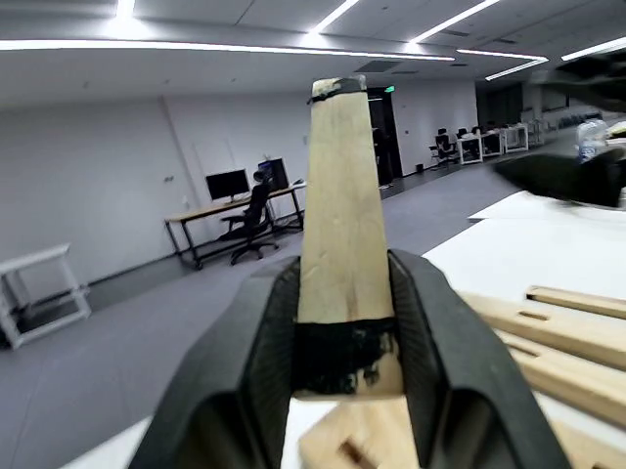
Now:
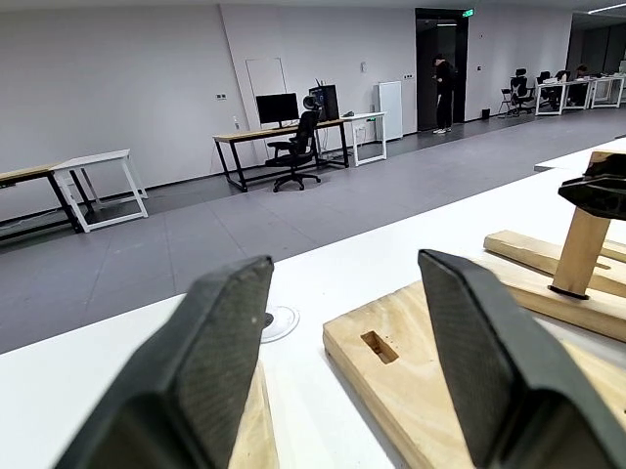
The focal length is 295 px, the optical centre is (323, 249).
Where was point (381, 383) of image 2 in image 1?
out of view
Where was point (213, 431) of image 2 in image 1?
on the gripper
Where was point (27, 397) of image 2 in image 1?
out of view
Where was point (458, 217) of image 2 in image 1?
hidden
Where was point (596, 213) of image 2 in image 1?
moved
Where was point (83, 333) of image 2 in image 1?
out of view
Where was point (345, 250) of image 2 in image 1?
hidden
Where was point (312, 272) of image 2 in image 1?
hidden
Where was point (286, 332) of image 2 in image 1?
hidden
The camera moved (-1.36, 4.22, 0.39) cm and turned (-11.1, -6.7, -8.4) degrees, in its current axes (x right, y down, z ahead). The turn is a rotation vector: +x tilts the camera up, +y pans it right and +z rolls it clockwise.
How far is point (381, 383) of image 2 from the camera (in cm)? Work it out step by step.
Same point in image 1: out of view, so can't triangulate
Depth ≈ 21.5 cm
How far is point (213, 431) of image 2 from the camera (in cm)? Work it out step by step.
Same point in image 1: it moves with the camera, so can't triangulate
Depth ≈ 6.1 cm
